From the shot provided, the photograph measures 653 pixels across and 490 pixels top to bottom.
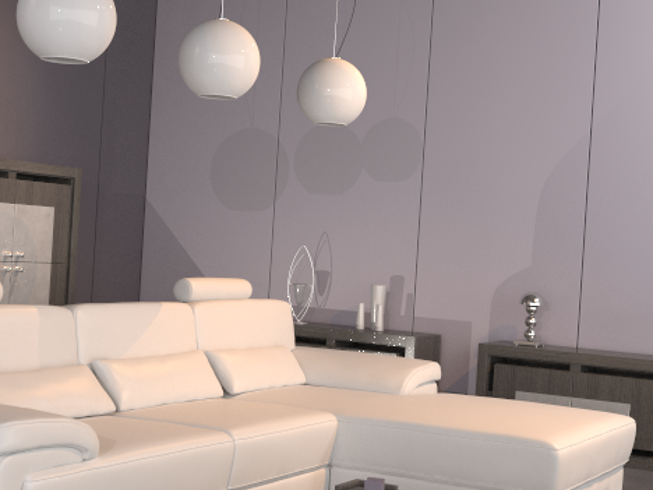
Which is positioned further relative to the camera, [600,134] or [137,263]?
[137,263]

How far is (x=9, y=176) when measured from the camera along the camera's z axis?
258 inches

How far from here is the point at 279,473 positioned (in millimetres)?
4399

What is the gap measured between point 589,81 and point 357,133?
1448 millimetres

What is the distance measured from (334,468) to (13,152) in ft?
10.8

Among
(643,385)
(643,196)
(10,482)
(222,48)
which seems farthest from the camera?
(643,196)

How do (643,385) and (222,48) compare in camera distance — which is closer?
(222,48)

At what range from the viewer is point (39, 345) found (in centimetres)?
424

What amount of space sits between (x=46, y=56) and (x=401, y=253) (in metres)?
3.75

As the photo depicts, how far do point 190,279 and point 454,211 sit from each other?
2344 millimetres

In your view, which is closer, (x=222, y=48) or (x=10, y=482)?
(x=10, y=482)

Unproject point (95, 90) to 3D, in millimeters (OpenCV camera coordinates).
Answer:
(-1433, -961, 7724)

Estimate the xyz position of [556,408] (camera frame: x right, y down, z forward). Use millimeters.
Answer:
(960, 683, 5140)

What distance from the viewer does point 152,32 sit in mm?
8201

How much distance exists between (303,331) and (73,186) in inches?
60.8

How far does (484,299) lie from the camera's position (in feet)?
23.1

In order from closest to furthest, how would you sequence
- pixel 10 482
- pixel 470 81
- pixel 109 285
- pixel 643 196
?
pixel 10 482, pixel 643 196, pixel 470 81, pixel 109 285

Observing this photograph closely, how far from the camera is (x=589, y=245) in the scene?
22.2 feet

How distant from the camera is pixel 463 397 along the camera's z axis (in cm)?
534

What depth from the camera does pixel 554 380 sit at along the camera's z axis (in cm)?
639

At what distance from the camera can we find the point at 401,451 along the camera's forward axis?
4.60 metres

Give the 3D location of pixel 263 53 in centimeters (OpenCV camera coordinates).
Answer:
(-40, -120, 780)

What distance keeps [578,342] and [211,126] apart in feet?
9.09
